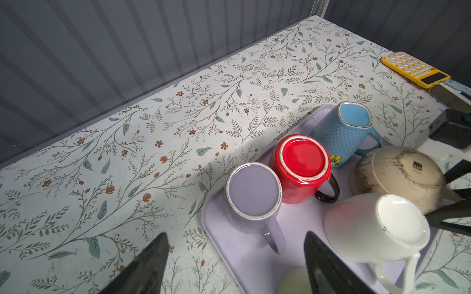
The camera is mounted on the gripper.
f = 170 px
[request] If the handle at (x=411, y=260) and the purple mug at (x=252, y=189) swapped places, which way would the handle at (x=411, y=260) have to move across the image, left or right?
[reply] Left
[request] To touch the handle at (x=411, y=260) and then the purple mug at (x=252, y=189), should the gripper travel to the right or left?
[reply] Left
